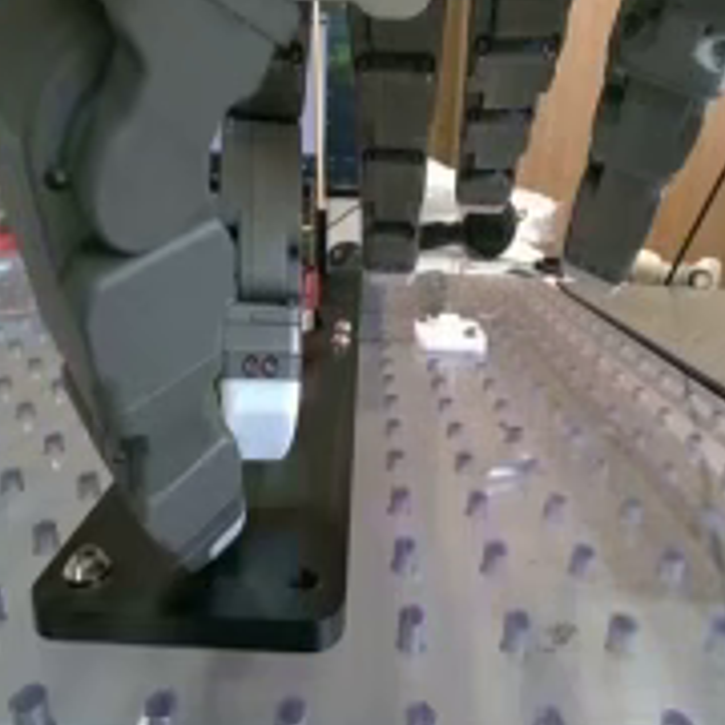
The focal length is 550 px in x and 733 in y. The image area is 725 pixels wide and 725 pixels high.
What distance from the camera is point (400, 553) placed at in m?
0.15

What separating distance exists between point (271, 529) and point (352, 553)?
2.2 centimetres

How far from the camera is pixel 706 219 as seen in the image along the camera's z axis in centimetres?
270.8

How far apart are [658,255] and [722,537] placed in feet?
9.48

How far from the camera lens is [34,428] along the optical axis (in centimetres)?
20.5

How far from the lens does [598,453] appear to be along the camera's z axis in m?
0.20

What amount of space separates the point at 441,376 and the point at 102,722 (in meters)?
0.20

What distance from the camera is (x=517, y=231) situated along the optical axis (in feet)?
4.00

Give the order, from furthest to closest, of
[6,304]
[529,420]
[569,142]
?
[569,142]
[6,304]
[529,420]

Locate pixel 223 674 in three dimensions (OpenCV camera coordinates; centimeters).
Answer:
(-2.8, 4.7, 10.9)

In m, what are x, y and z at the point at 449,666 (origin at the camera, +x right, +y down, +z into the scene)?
(0.018, 0.048, 0.113)

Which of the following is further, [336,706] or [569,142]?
[569,142]

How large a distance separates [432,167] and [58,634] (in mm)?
1185

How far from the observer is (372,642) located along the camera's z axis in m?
0.12

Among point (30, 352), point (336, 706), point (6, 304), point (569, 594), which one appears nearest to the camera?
point (336, 706)

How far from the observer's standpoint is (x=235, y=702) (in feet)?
0.34

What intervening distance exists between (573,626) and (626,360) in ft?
0.69

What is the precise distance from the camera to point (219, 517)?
0.11 m

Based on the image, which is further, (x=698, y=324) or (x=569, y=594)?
(x=698, y=324)

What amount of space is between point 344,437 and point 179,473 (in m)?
0.10

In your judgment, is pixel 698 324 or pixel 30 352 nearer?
pixel 30 352

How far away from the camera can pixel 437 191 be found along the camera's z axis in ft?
3.95

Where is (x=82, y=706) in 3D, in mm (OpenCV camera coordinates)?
(-53, 49, 102)
